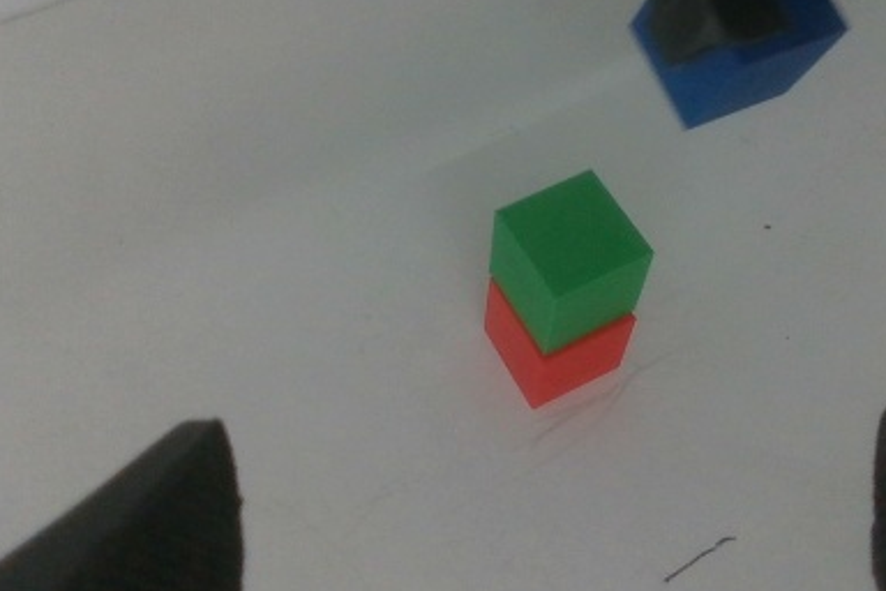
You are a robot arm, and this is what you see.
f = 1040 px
How far to the left or right of where the gripper is pointing is the green cube? Roughly is fine. Answer: 13mm right.
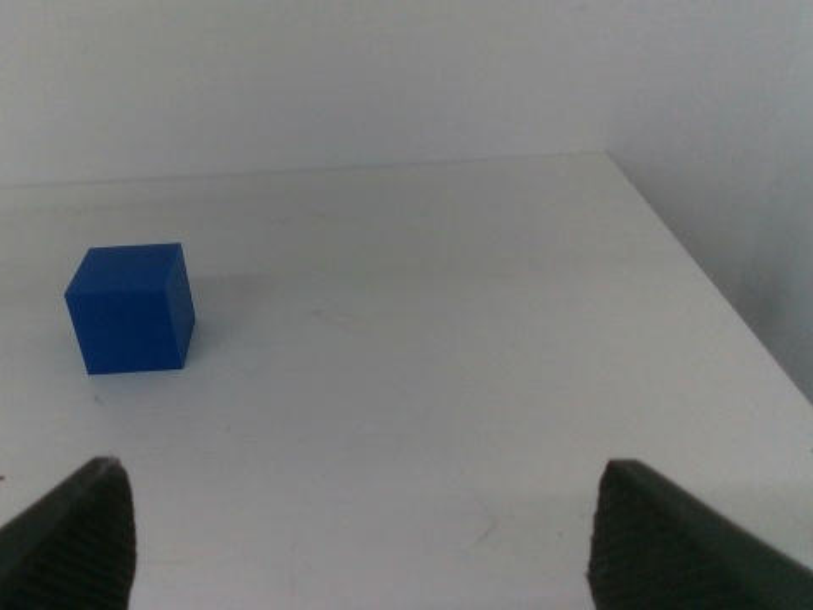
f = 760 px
How far to the left or right of where the gripper is pointing is the blue cube? Roughly is fine. Answer: 106mm left.
